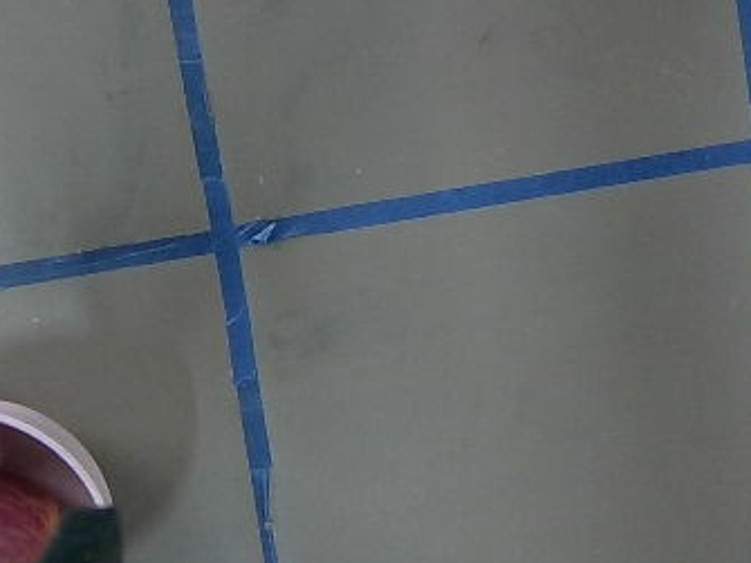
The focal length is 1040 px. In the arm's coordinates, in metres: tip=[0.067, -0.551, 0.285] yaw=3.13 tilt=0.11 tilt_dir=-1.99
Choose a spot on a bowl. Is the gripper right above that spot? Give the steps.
Bowl: pixel (14, 438)
Where the gripper would land: (361, 284)
Error right in the picture ~ -0.145 m
Error up in the picture ~ -0.058 m
Picture right, in the arm's axes = (cos(yaw), sin(yaw)) = (cos(3.13), sin(3.13)) = (-1.000, 0.012)
Picture up, in the arm's axes = (-sin(yaw), cos(yaw)) = (-0.012, -1.000)
Move = error right * picture right + error up * picture up = -0.145 * (-1.000, 0.012) + (-0.058) * (-0.012, -1.000) = (0.146, 0.056) m
Target = tip + move = (0.067, -0.551) + (0.146, 0.056) = (0.213, -0.495) m
Length of the move = sqrt(0.146**2 + 0.056**2) = 0.156 m
Lined up (within 0.02 m)? 0.156 >= 0.02, so no
